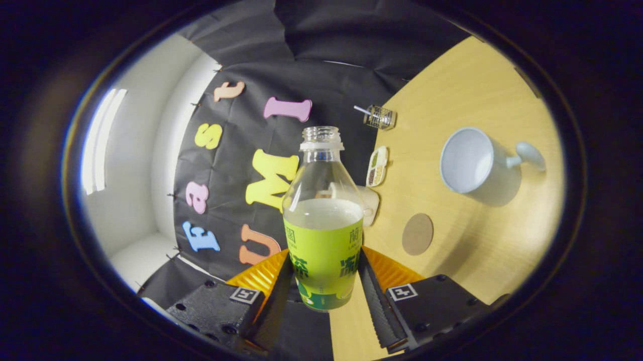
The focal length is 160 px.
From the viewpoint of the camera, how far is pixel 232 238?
85.3 centimetres

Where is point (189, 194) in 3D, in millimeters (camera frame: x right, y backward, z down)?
(-984, -843, 87)

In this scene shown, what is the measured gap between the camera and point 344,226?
9.7cm

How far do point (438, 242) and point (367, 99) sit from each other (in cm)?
86.5

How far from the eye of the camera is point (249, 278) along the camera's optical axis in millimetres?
80

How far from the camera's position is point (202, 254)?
855 millimetres

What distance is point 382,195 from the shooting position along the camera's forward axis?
57.3 cm

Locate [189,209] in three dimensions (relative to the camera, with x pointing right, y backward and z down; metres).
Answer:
(-1.018, -0.857, 0.218)

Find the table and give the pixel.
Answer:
[477, 80]

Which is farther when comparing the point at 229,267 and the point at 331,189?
the point at 229,267

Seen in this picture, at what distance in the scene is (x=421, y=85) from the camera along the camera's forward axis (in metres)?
0.381

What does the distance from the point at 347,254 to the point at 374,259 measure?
25 mm

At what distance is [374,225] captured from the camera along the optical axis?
0.566 m

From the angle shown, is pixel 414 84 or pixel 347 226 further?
pixel 414 84

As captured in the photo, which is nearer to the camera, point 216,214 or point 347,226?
point 347,226

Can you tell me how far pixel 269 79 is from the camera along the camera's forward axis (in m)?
0.781

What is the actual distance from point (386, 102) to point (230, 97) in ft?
3.303

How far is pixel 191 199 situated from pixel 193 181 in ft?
0.517
